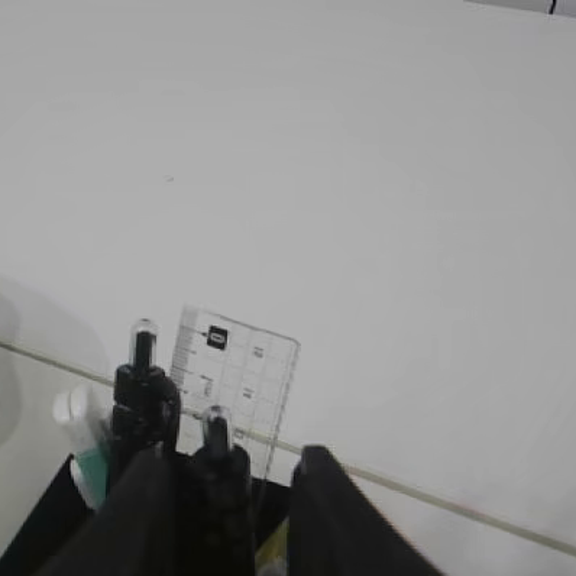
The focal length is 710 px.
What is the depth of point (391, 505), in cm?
28.6
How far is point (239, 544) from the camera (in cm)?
14.6
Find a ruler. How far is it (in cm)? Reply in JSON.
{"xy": [236, 365], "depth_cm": 15.8}
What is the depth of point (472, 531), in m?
0.278
